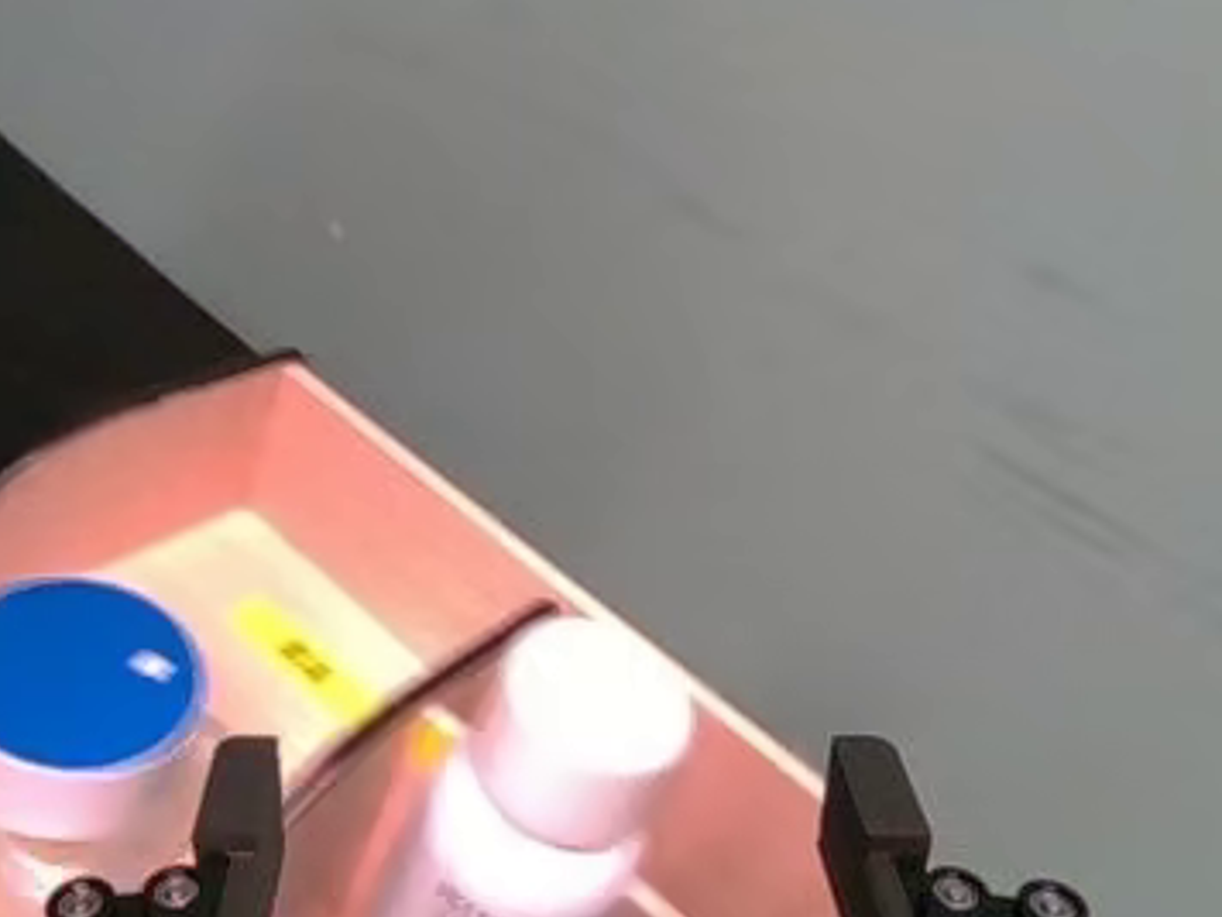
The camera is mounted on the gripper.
Query: Before I pick it up, is the white cap near <581, 740> wider than 6 cm? True or false?
Result: false
Query: Which is more close to camera, the white cap near <581, 740> or the round blue lid? Tell me briefly.
Result: The white cap is closer to the camera.
Query: Camera distance of the white bottle (centimeters)? Tell me briefly.
Result: 24.2 cm or so.
Query: Could you tell me how far apart the white cap near <581, 740> and the round blue lid near <70, 674> really are (centimeters)? Tell me briefly.
Result: Roughly 10.8 cm.
